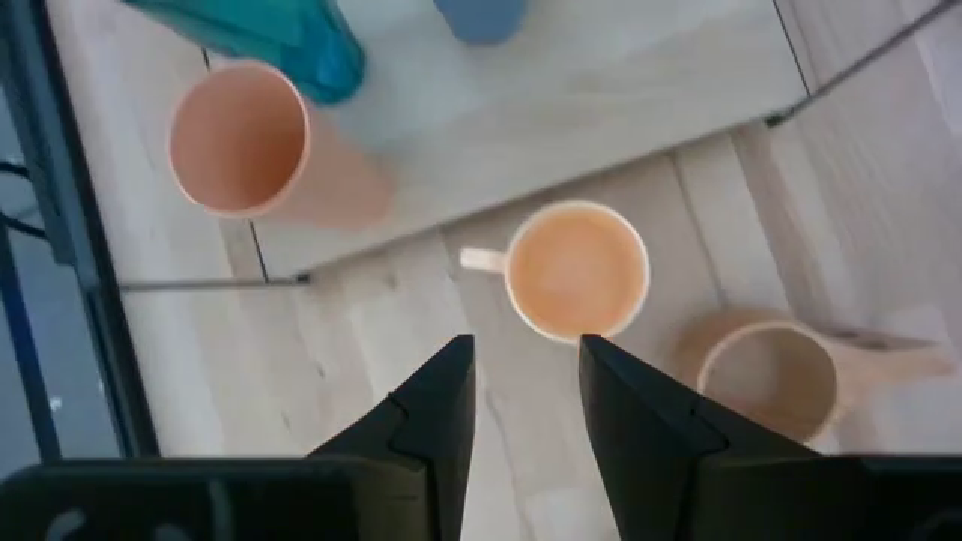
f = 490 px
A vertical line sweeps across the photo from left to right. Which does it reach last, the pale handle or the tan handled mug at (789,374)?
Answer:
The tan handled mug.
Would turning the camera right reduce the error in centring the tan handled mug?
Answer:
Yes.
